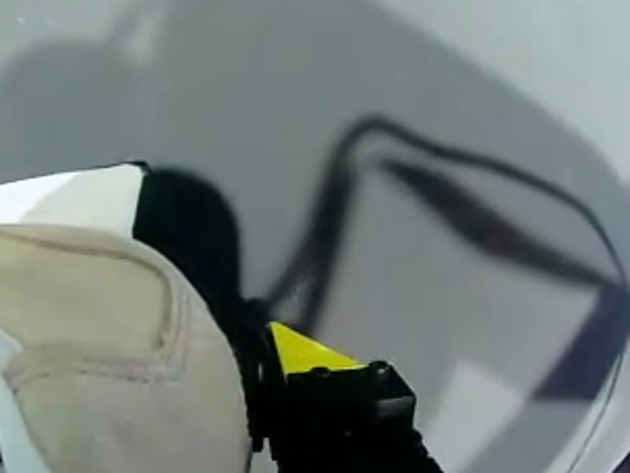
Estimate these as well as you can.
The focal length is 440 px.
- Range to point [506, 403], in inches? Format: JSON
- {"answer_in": 10.4}
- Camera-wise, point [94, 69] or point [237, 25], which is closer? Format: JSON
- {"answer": "point [94, 69]"}
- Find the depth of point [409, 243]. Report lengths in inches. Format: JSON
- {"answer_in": 8.6}
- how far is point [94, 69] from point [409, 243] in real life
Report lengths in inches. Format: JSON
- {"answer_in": 6.6}
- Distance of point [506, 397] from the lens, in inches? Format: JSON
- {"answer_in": 10.4}
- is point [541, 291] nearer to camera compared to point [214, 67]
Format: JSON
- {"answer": false}
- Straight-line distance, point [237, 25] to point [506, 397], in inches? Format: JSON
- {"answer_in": 10.8}
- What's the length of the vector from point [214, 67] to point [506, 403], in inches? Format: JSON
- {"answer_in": 10.7}
